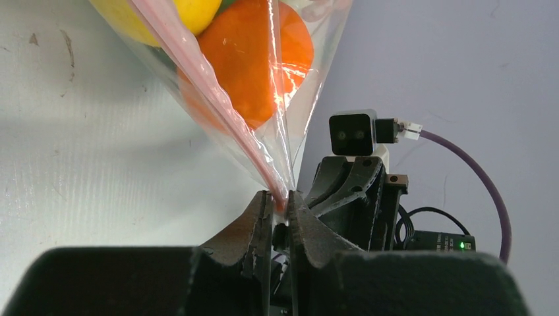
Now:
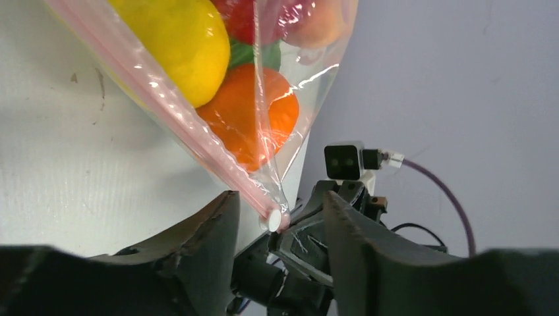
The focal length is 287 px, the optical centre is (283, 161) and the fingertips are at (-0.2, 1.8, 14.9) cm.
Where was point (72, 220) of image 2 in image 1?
[38, 206]
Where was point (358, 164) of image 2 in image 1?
[370, 136]
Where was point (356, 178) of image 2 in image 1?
[368, 154]
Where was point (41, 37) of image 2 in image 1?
out of view
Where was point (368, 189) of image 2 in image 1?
[385, 167]
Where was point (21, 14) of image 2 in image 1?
out of view
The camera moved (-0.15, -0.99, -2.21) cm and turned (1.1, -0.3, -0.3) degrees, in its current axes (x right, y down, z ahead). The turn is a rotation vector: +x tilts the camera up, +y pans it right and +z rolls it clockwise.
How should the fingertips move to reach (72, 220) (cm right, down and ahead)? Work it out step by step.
Same point in image 1: (38, 206)
Lens distortion: small
Corrected for the turn = (38, 206) rotated by (-1.1, 0.3, 0.3) degrees = (40, 210)
Disparity in x = 40 - 72 = -32 px
Pixels from centre = 40 - 283 = -243 px
Depth = (focal length · move right - pixels from centre · move ahead) / disparity = (287 · (-0.15) - (-243) · (-2.21)) / (-32) = (-43.05 - 537.03) / (-32) = -580.08 / (-32) = 18.1 cm
Right of the camera ≈ -13.6 cm
Down from the camera ≈ 3.8 cm
From the fingertips = (right, down, depth) - fingertips = (-13.6, 3.8, 18.1) - (-0.2, 1.8, 14.9) = (-13.4, 2.0, 3.2) cm
Between the fingers? no
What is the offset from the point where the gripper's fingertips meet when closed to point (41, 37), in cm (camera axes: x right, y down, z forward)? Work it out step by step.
Same point in image 1: out of view, so can't triangulate
Depth by eye ≈ 14.5 cm
Right of the camera ≈ -12.5 cm
Down from the camera ≈ -6.3 cm
From the fingertips = (right, down, depth) - fingertips = (-12.5, -6.3, 14.5) - (-0.2, 1.8, 14.9) = (-12.3, -8.1, -0.4) cm
Between the fingers? no
